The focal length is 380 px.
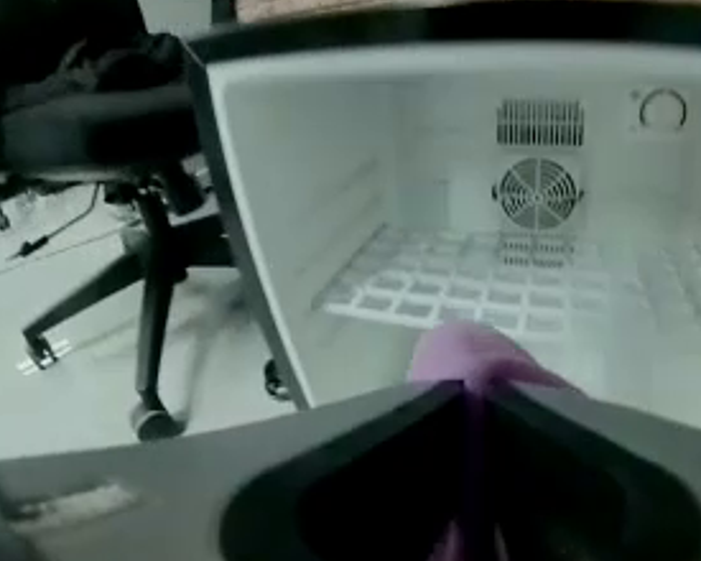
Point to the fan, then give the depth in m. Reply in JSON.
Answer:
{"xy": [536, 195], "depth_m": 0.356}

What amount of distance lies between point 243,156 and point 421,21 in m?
0.157

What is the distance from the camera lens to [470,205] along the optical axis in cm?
41.3

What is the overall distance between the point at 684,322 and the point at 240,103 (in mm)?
373

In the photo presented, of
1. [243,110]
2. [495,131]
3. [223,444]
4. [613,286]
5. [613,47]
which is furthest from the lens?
[495,131]

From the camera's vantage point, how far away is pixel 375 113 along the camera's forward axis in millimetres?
389

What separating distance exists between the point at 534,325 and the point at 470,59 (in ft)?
0.721

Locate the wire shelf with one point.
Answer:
(513, 281)

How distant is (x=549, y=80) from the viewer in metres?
0.292

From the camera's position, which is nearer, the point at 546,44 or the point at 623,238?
the point at 546,44

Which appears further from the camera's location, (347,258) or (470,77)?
(347,258)

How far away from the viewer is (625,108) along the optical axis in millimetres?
268

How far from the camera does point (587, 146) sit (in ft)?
1.011

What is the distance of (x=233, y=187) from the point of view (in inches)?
10.57

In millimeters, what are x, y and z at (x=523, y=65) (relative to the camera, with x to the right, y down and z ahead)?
(69, -89, 132)

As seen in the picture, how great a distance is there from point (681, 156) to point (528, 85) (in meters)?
0.171

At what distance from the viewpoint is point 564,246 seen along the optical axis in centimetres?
37.2

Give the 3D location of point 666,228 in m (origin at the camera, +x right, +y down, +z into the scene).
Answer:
(0.320, -0.040, 0.307)

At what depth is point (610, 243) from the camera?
348 mm
